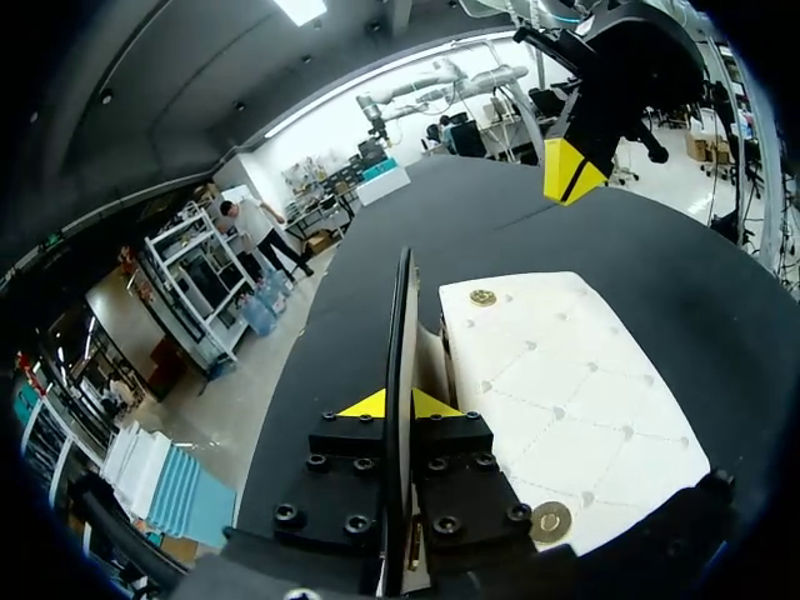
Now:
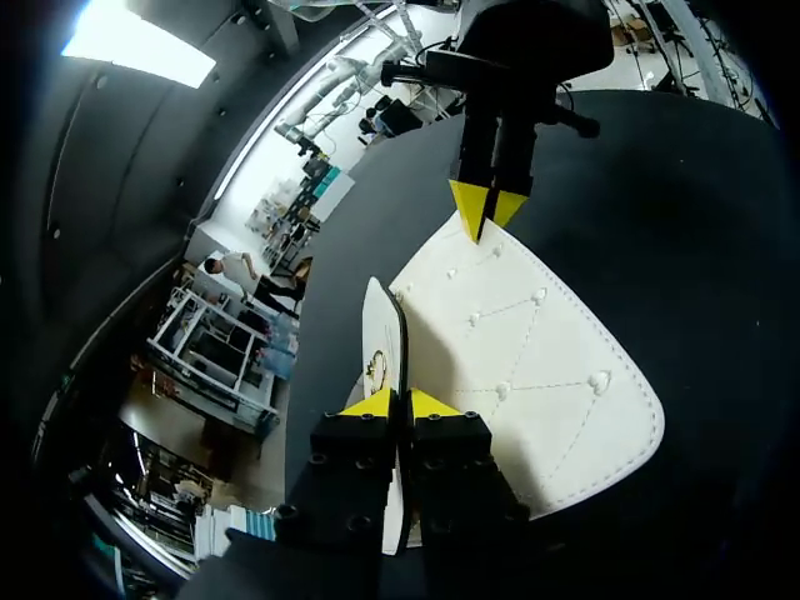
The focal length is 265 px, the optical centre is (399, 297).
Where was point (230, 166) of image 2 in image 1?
[293, 112]
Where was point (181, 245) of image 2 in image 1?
[215, 165]
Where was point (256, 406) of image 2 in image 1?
[219, 346]
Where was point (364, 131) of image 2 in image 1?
[429, 136]
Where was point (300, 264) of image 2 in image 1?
[316, 232]
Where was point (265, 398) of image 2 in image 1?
[231, 342]
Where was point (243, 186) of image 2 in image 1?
[294, 136]
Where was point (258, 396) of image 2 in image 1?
[224, 338]
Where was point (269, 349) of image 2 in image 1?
[254, 298]
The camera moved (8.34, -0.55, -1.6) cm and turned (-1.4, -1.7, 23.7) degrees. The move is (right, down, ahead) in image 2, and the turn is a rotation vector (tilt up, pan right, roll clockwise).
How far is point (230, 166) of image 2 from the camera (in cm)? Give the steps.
Same point in image 1: (293, 112)
Lens distortion: too large to triangulate
Estimated depth ≈ 444.0 cm
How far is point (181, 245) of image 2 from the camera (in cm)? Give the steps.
Same point in image 1: (215, 165)
Lens distortion: too large to triangulate
Estimated depth ≈ 432.7 cm
